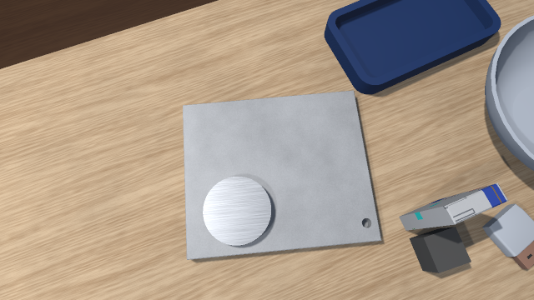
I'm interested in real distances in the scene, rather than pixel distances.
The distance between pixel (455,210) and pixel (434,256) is 2.1 in.
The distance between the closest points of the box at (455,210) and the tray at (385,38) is 3.9 in.
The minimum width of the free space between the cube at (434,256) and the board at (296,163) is 1.0 in.
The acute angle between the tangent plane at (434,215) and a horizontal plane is 90 degrees.
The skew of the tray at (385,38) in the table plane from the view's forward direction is 65 degrees.
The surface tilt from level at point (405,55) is 0 degrees.
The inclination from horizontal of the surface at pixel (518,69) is 34 degrees.
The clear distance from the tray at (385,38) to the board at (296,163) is 0.3 in.
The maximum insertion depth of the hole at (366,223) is 0.3 in.
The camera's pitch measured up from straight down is 16 degrees.
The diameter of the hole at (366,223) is 0.3 in.
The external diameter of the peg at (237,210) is 1.9 in.
